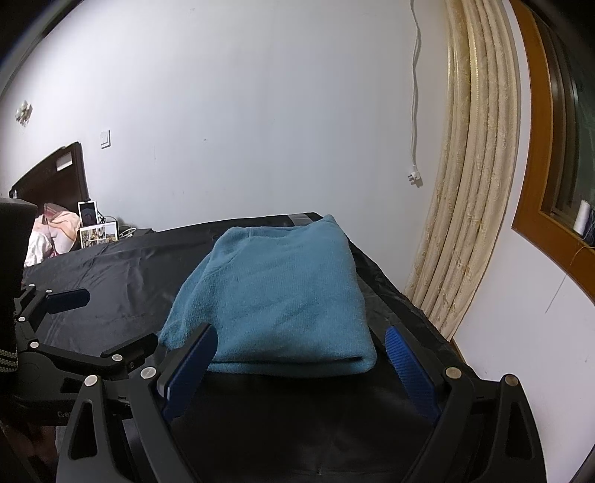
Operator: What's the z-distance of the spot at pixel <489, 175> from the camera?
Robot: 56.2 cm.
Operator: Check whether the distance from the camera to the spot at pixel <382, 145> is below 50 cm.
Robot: No.
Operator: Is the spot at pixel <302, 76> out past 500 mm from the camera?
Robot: Yes.
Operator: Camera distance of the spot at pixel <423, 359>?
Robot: 7.4 cm.
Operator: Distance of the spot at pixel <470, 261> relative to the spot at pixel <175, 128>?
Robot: 135.9 cm.
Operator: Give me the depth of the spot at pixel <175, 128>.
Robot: 76.5 cm.
